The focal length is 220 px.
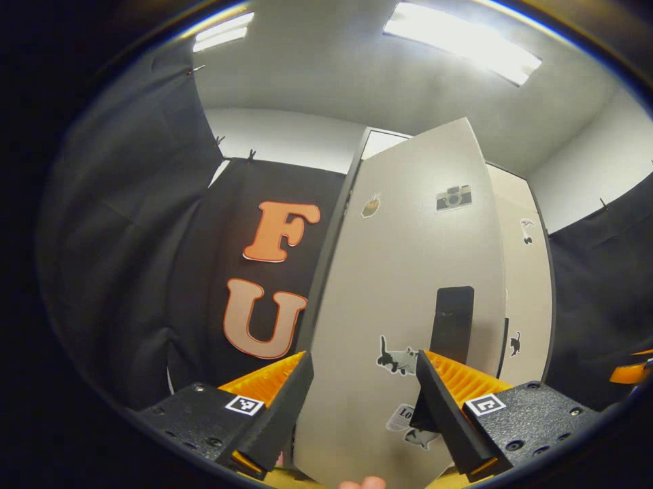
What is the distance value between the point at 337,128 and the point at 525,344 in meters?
1.854

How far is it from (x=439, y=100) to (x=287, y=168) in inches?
54.42

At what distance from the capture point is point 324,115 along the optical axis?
165.9 cm

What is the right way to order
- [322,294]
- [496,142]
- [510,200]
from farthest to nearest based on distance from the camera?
[496,142] > [510,200] > [322,294]

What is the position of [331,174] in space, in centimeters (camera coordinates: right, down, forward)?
(1.5, -39.4, 102.7)

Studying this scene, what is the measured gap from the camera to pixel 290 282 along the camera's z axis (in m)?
0.812

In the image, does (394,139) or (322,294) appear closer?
(322,294)

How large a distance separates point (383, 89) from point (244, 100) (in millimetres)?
1337

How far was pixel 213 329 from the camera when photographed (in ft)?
2.277

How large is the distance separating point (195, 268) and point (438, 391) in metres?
0.891

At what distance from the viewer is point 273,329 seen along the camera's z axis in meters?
0.743

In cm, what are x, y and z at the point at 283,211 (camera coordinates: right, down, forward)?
(-18.7, -16.0, 92.0)

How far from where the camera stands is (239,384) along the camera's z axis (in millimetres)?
87

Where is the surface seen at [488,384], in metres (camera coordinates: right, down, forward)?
(0.077, 0.082, 0.064)

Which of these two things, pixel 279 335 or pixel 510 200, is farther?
pixel 279 335

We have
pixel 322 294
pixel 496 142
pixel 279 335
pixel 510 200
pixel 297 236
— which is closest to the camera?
pixel 322 294

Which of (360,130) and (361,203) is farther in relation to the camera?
(360,130)

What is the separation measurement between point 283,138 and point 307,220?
0.923m

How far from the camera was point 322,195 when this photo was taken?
970mm

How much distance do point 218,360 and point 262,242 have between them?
0.574 meters

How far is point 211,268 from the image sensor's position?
0.784 metres

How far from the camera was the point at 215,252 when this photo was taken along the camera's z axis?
81.2cm

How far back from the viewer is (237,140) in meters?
1.342
